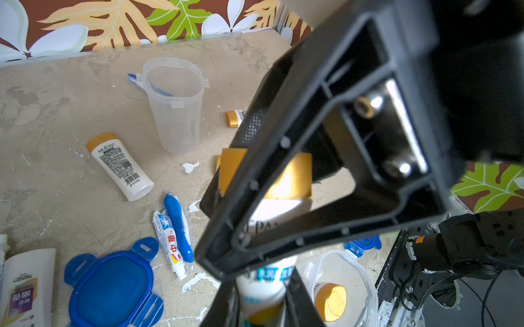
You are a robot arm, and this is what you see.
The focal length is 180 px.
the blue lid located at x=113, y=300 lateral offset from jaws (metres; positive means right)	-0.18
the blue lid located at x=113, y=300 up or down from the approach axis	down
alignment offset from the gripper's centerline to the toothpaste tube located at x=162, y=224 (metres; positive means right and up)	[-0.15, -0.12]
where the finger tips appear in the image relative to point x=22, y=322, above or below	above
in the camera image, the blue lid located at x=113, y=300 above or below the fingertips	below
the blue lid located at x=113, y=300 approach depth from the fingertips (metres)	0.07
